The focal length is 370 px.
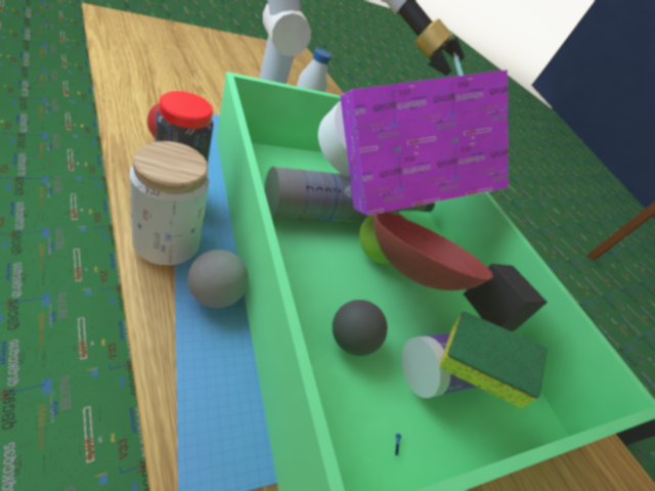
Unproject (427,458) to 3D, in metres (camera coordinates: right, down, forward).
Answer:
(0.108, 0.231, 0.402)

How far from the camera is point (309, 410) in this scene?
276mm

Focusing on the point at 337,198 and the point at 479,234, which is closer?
the point at 337,198

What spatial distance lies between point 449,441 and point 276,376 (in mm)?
227

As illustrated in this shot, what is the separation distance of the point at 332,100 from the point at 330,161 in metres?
0.169

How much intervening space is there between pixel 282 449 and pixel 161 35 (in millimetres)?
921

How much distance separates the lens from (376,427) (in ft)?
1.332

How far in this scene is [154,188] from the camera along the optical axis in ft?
1.208

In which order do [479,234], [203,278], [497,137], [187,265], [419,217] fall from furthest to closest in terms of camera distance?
[419,217] > [479,234] > [497,137] > [187,265] > [203,278]

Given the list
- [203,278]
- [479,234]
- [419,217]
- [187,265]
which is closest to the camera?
[203,278]

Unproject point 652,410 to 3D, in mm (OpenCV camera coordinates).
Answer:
(351, 178, 400)

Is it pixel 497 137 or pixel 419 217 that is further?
pixel 419 217

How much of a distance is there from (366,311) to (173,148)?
27.8 cm

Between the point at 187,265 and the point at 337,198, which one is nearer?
the point at 187,265

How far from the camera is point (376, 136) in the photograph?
46.4cm

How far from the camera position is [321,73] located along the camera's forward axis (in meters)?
0.669

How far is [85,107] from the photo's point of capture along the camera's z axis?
5.244ft

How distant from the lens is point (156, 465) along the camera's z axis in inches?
12.67

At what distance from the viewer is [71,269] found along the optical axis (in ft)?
3.601

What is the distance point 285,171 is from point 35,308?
897mm

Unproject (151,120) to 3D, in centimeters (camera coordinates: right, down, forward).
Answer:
(-26.6, -19.0, 56.2)

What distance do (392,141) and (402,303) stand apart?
230mm

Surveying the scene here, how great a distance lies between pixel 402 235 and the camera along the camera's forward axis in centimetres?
52.8
